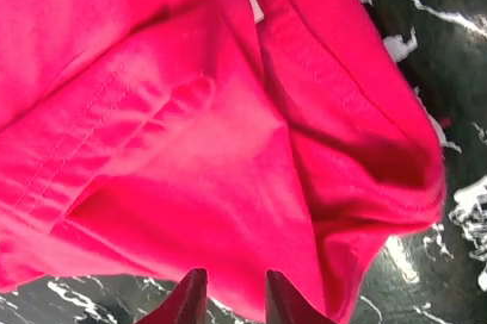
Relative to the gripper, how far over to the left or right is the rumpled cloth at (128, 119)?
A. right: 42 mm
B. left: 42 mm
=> B.
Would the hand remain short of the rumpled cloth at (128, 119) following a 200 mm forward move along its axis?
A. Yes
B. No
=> B.
